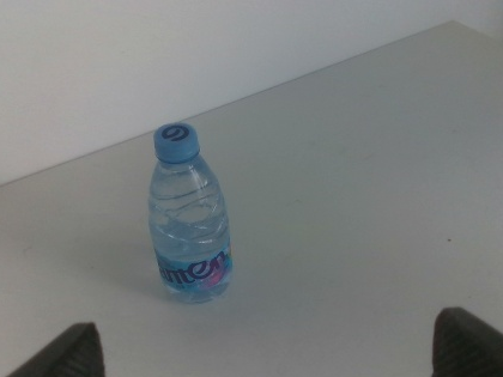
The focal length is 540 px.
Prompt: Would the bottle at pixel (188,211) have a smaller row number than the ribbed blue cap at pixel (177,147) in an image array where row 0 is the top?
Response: No.

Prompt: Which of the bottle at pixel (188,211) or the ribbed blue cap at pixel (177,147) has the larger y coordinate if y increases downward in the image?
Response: The bottle.

